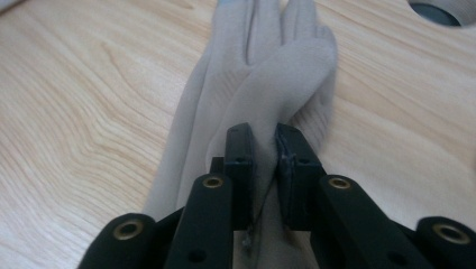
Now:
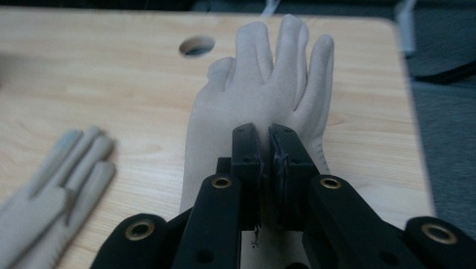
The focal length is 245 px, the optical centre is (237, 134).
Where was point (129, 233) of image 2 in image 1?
on the gripper
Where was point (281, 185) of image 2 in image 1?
on the gripper
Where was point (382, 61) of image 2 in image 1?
out of view
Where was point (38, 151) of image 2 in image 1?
[136, 130]
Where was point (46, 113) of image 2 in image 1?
[154, 47]
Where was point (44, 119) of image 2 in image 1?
[150, 58]
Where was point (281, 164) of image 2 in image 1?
on the gripper
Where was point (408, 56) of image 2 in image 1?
out of view
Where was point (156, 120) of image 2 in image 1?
[382, 151]
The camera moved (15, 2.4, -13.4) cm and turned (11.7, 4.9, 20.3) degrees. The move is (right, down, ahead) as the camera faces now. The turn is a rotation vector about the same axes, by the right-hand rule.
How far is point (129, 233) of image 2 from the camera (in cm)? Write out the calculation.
Match in image 1: it moves with the camera, so can't triangulate
Depth by eye ≈ 5.6 cm
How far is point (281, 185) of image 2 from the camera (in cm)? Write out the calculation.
Match in image 1: it moves with the camera, so can't triangulate
Depth by eye ≈ 8.1 cm
